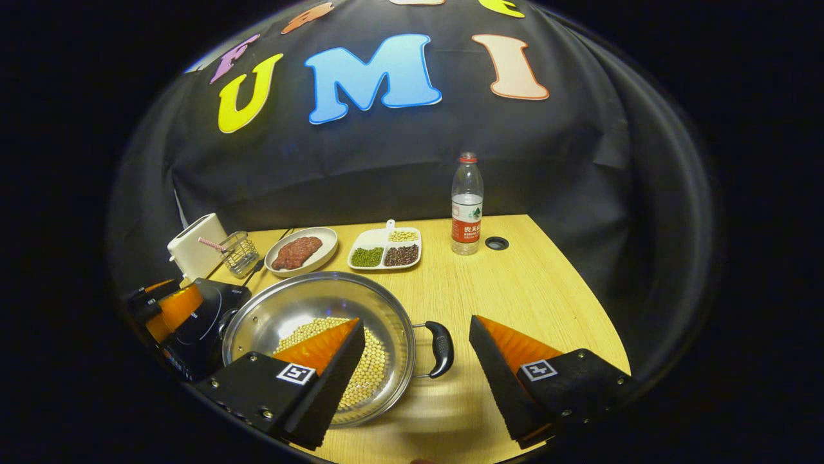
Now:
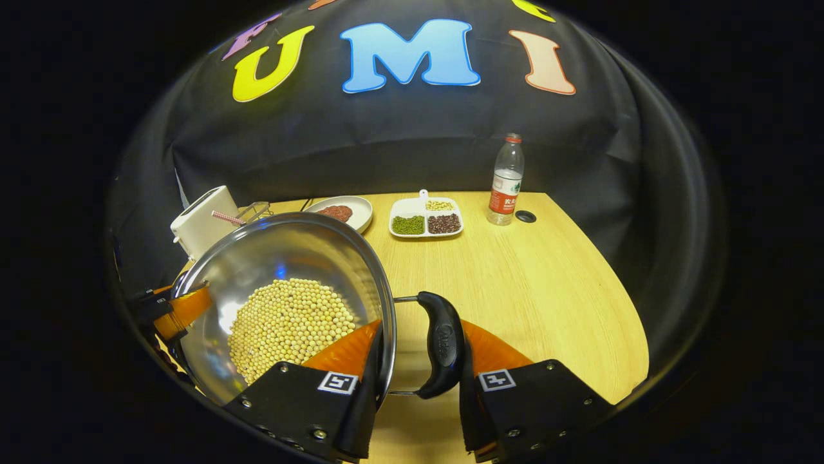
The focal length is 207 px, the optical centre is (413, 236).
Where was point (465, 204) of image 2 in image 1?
[430, 233]
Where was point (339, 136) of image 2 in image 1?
[309, 169]
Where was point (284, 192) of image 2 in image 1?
[268, 221]
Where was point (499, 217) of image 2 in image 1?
[464, 246]
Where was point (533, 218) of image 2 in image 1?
[505, 244]
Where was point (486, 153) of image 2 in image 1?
[453, 176]
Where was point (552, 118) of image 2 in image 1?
[525, 130]
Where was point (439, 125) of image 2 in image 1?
[401, 152]
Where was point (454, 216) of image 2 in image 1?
[415, 247]
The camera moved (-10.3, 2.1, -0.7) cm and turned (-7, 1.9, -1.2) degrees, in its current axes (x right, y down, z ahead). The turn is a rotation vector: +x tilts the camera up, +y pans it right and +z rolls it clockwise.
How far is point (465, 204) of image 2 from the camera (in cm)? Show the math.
Same point in image 1: (430, 233)
Lens distortion: small
Without the rotation = (430, 233) rotated by (7, -1.9, 1.2) degrees = (424, 208)
Parallax in x = 424 - 465 = -41 px
Pixels from centre = 424 - 413 = 11 px
Depth = (focal length * move right - pixels from centre * move ahead) / parallax = (207 * (-10.3) - 11 * (-0.7)) / (-41) = (-2132.1 - (-7.7)) / (-41) = -2124.4 / (-41) = 51.8 cm
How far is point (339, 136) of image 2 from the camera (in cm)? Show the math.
Same point in image 1: (309, 169)
Lens distortion: too large to triangulate
Depth by eye ≈ 46.1 cm
